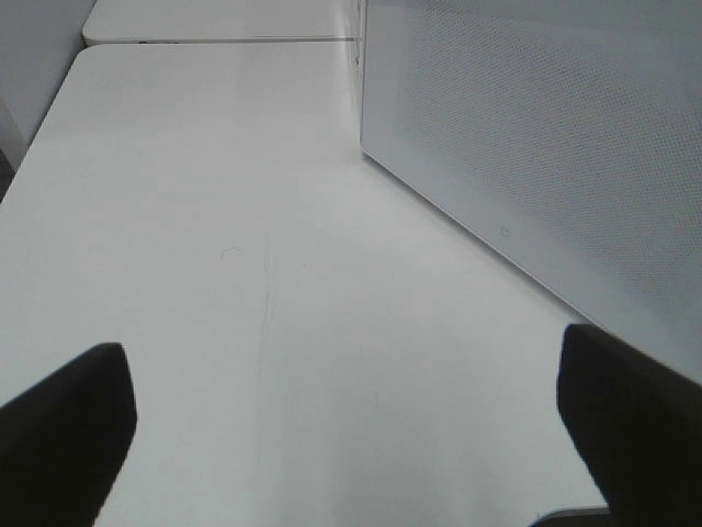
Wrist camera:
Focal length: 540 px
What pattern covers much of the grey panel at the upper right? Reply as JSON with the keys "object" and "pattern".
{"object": "grey panel", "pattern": "fine dots"}

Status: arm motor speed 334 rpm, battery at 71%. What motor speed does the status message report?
The status message reports an arm motor speed of 334 rpm.

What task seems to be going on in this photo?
Moving a gripper over a mostly bare white surface

Depth-wise, the point at (580, 451) or the white dotted microwave panel seen at (548, 164): which comes first? Use a full sentence.
For the point at (580, 451) versus the white dotted microwave panel seen at (548, 164), closer to the camera is the point at (580, 451).

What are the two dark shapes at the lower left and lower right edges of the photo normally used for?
They look like gripper fingers, which are normally used for grasping and holding objects.

